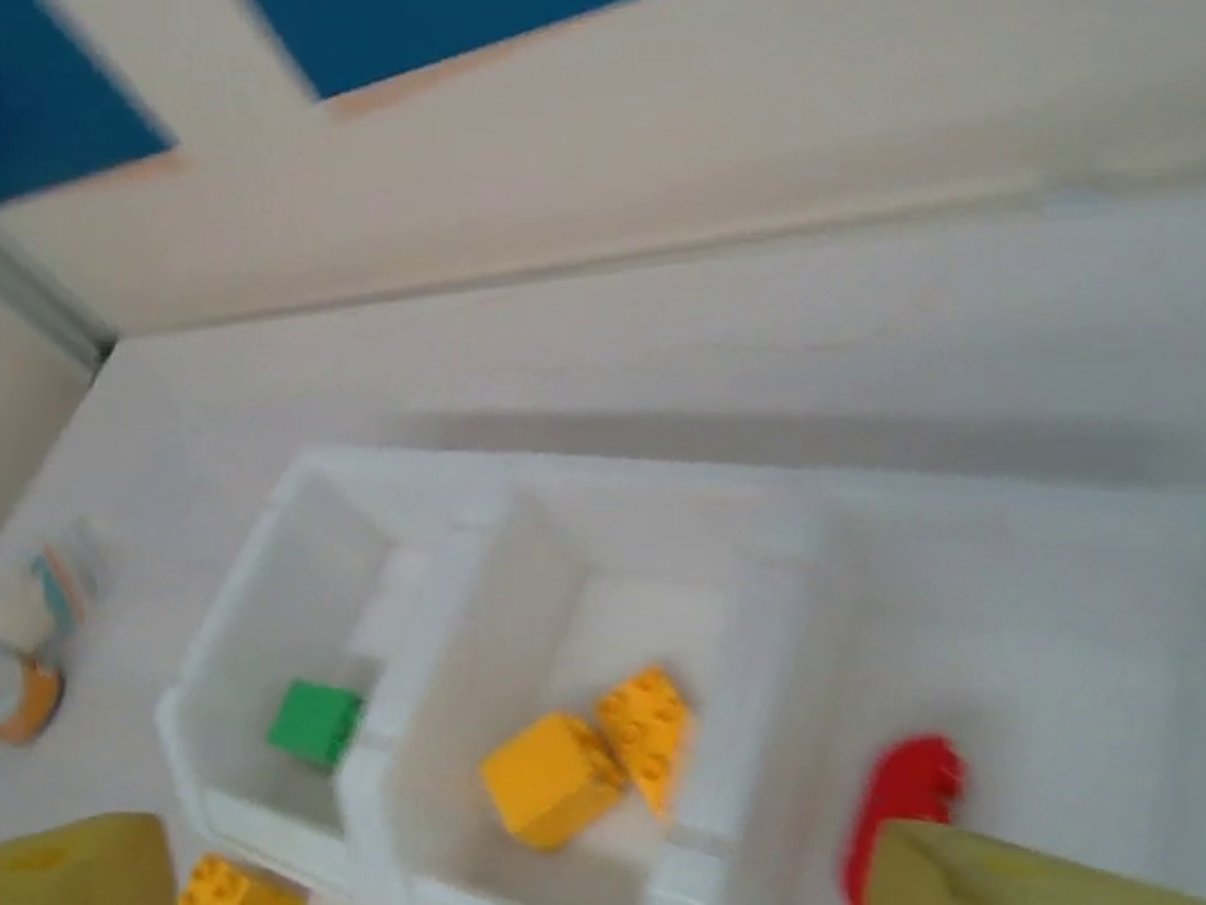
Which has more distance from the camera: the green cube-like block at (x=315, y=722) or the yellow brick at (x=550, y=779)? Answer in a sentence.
Between the yellow brick at (x=550, y=779) and the green cube-like block at (x=315, y=722), the greater distance from the camera belongs to the green cube-like block.
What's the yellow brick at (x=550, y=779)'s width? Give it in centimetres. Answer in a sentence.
To grasp the yellow brick at (x=550, y=779), the gripper must open about 4.6 centimetres.
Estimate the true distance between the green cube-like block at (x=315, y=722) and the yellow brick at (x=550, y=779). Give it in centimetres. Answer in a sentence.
The 3D distance between the green cube-like block at (x=315, y=722) and the yellow brick at (x=550, y=779) comes to 12.1 centimetres.
